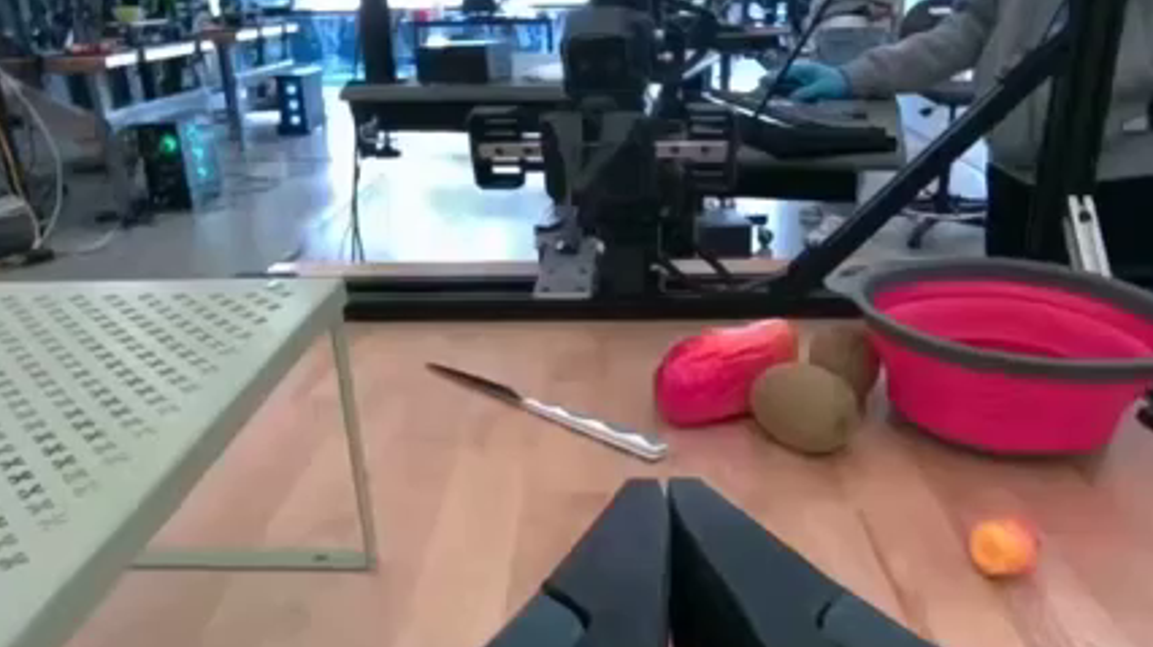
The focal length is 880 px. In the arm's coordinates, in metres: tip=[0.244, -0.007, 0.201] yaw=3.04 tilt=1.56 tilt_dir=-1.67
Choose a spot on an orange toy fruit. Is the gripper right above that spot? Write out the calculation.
Orange toy fruit: pixel (1000, 540)
Spot straight below the gripper: below the image
Gap right in the image ≈ 0.191 m
Gap up in the image ≈ 0.274 m
Image right, in the arm's axes = (cos(yaw), sin(yaw)) = (cos(3.04), sin(3.04)) = (-0.995, 0.101)
Image up, in the arm's axes = (-sin(yaw), cos(yaw)) = (-0.101, -0.995)
Move = gap right × image right + gap up × image up = 0.191 × (-0.995, 0.101) + 0.274 × (-0.101, -0.995) = (-0.218, -0.253) m
Goal = tip + move = (0.244, -0.007) + (-0.218, -0.253) = (0.026, -0.260) m
Length of the move = √((-0.218)² + (-0.253)²) = 0.334 m
Lined up (within 0.02 m)? 0.334 ≥ 0.02, so no
